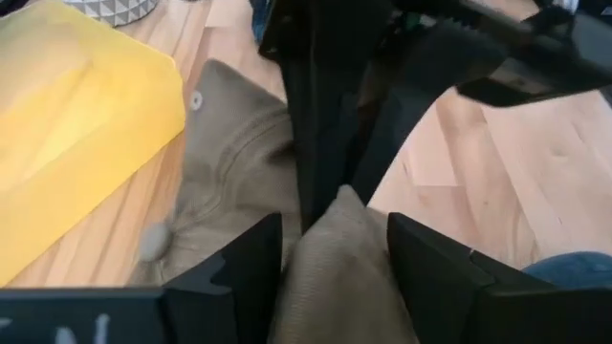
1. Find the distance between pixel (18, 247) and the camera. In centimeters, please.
21.6 centimeters.
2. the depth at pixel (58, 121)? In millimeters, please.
305 millimeters.
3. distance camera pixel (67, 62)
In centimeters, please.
34.1 centimeters.
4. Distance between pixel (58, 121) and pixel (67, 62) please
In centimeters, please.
8.3 centimeters.
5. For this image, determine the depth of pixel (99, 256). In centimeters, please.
23.7 centimeters.
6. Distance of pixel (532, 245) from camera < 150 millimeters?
Nope.
